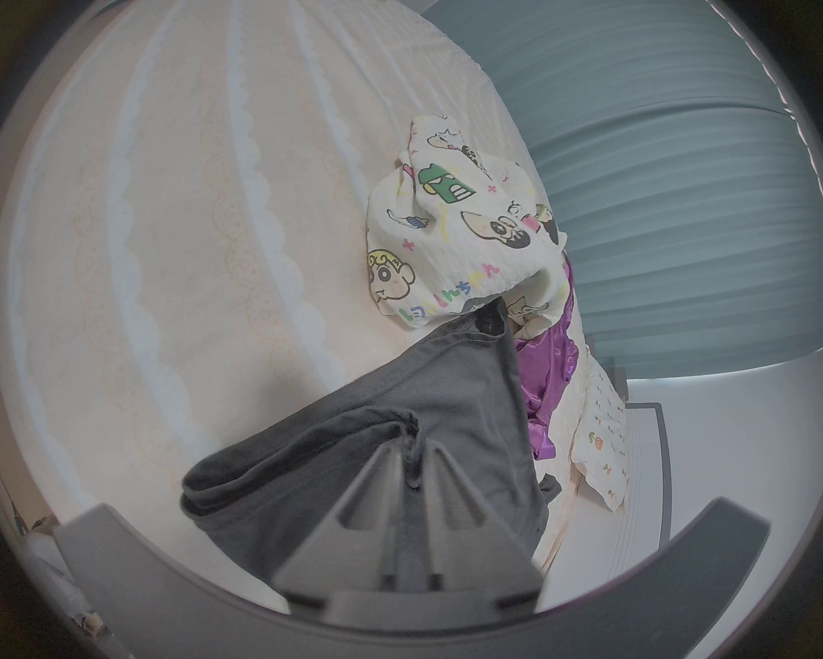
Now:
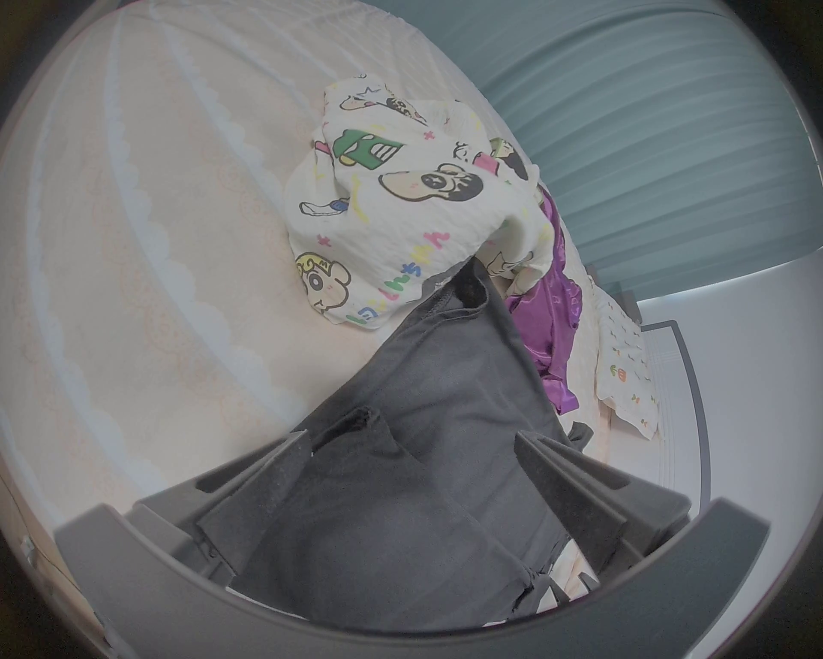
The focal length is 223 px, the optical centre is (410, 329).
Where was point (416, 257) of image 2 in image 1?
[471, 278]
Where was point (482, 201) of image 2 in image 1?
[527, 251]
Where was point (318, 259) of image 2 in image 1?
[392, 257]
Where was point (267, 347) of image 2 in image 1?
[328, 313]
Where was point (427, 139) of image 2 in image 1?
[490, 191]
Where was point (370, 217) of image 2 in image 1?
[450, 239]
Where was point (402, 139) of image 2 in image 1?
[474, 186]
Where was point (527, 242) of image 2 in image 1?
[548, 293]
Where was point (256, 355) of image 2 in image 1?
[317, 316]
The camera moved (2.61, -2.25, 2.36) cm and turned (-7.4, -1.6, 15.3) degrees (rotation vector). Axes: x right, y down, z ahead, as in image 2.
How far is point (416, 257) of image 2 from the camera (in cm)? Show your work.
In image 1: (471, 278)
Lens distortion: small
With the camera's turn undone = (471, 278) rotated by (7.4, 1.6, -15.3) degrees = (460, 230)
Shift in x = 460 - 416 = 44 px
Pixels from centre = 460 - 410 = 50 px
Depth = (focal length * move right - pixels from centre * move ahead) / shift = (223 * 2.61 - 50 * 2.36) / 44 = (582.03 - 118) / 44 = 464.03 / 44 = 10.5 cm
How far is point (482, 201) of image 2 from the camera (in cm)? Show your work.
In image 1: (527, 251)
Lens distortion: too large to triangulate
Estimated depth ≈ 9.3 cm
